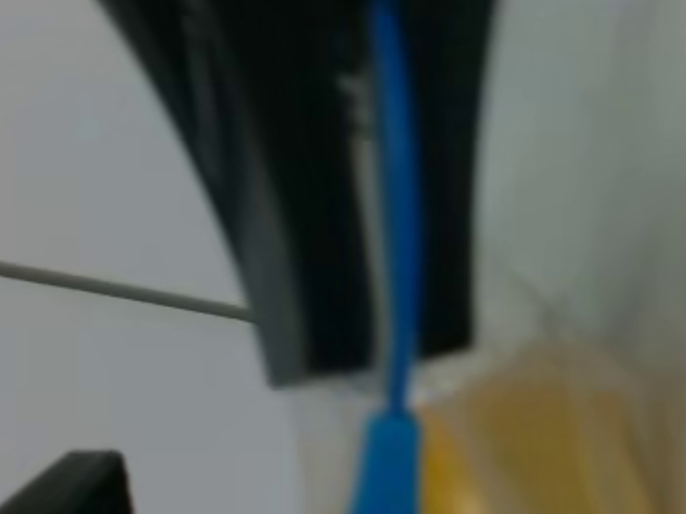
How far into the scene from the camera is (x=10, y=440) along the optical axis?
41.5cm

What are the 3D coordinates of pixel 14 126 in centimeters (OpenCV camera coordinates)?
(-11.6, -4.7, 43.9)

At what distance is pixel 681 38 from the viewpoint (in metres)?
0.330

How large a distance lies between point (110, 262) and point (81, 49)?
0.265ft

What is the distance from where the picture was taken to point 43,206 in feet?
1.425

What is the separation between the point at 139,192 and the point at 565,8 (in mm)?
170

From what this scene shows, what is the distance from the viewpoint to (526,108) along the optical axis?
381 mm

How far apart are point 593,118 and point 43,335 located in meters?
0.202

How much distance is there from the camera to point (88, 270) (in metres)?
0.431

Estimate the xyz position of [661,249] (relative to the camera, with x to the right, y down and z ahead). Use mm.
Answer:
(89, -2, 327)

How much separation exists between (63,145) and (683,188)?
228 millimetres

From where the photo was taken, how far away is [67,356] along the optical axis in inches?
16.58

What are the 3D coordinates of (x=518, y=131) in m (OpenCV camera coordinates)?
(0.057, -0.041, 0.383)

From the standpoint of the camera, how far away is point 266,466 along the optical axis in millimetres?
414

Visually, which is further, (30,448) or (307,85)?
(30,448)

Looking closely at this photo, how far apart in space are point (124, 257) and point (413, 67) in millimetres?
342

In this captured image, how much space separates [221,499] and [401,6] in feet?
1.075

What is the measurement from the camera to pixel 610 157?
347 mm

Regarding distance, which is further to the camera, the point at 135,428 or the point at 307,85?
the point at 135,428

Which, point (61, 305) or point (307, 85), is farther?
point (61, 305)

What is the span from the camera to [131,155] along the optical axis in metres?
0.443
